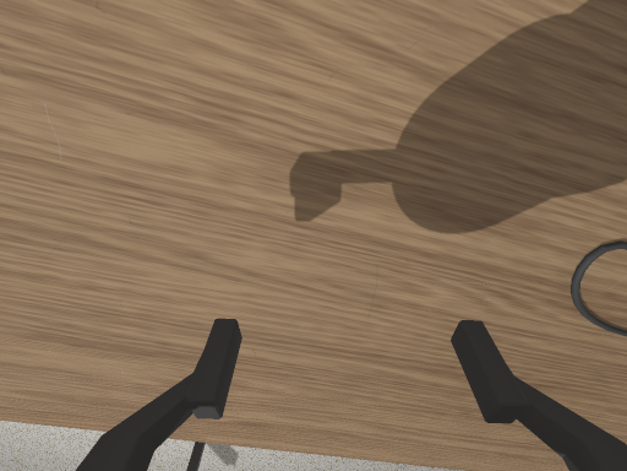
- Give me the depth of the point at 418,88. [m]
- 0.104 metres.
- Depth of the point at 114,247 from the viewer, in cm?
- 14.6 centimetres.
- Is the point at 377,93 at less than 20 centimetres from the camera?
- Yes.
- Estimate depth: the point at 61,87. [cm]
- 10.4 centimetres.
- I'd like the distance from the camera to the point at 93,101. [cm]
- 10.7 centimetres.
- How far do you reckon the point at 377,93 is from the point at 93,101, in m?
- 0.110 metres.
